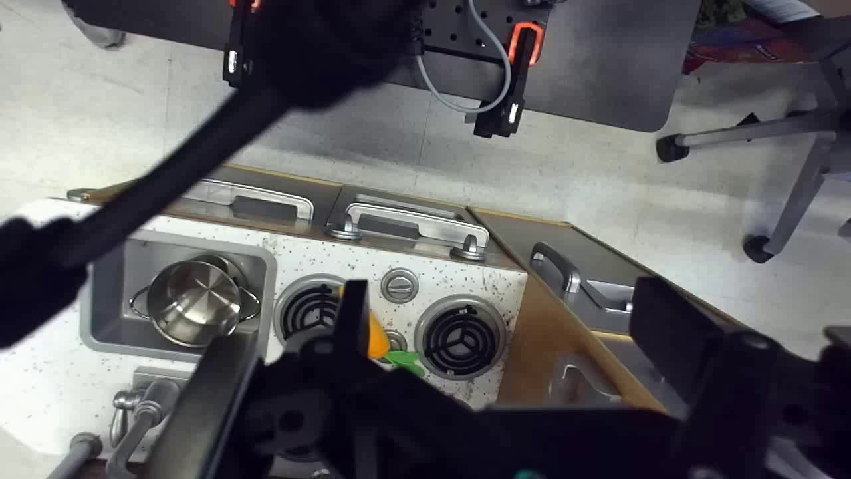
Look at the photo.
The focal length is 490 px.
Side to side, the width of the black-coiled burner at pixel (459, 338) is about 11 cm.
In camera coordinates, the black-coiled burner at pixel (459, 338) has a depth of 69 cm.
